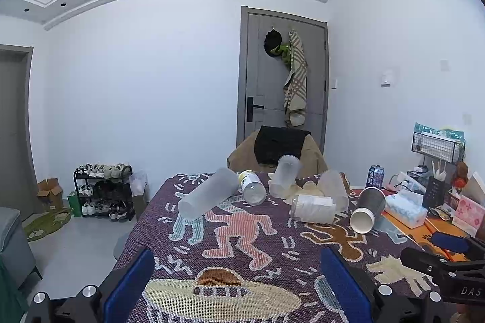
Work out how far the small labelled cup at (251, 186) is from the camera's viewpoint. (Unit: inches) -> 22.0 inches
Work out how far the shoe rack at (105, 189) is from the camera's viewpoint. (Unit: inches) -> 67.6 inches
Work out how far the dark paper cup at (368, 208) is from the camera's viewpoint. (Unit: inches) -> 16.3 inches
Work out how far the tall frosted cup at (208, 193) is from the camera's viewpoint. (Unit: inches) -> 20.3 inches
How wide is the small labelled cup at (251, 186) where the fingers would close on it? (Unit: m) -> 0.064 meters
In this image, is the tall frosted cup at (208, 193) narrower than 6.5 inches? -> yep
